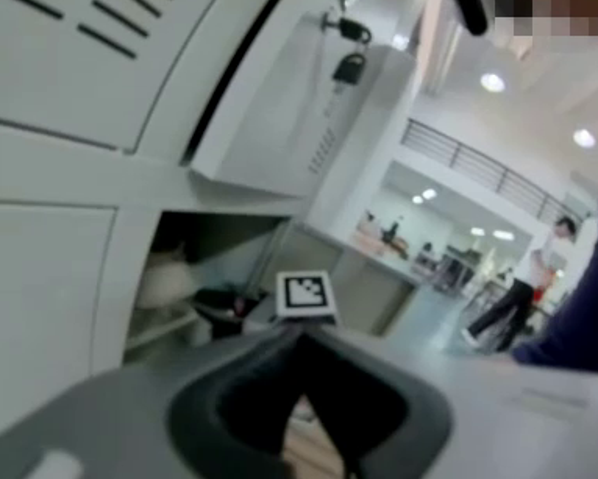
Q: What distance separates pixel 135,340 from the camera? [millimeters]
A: Around 254 millimeters.
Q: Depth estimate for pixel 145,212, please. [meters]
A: 0.126 meters.
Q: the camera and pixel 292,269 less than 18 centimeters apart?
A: no
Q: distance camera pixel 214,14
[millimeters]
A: Its depth is about 85 millimeters.
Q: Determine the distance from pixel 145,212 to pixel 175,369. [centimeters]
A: Somewhere around 9.7 centimeters.
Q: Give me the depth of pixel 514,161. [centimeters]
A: Looks like 430.6 centimeters.
